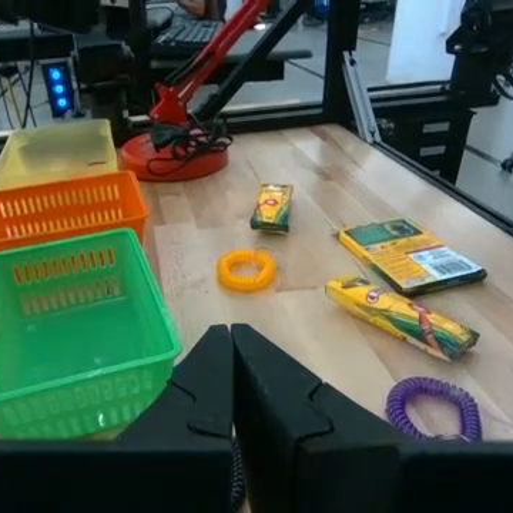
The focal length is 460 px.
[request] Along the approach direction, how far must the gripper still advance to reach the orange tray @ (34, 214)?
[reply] Approximately 345 mm.
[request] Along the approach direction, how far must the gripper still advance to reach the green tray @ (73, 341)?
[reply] Approximately 198 mm.
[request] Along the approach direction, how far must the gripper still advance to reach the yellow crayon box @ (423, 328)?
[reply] Approximately 162 mm.
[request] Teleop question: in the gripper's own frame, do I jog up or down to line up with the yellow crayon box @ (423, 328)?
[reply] Down.
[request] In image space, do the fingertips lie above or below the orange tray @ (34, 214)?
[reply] Below.
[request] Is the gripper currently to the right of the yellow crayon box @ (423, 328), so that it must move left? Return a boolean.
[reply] False
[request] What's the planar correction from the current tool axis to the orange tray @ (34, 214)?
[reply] Left by 163 mm / down by 56 mm.
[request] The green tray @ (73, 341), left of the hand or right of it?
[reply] Left.
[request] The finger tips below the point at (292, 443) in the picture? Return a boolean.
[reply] False.
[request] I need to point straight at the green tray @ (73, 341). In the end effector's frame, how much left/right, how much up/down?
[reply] Left by 95 mm / down by 114 mm.
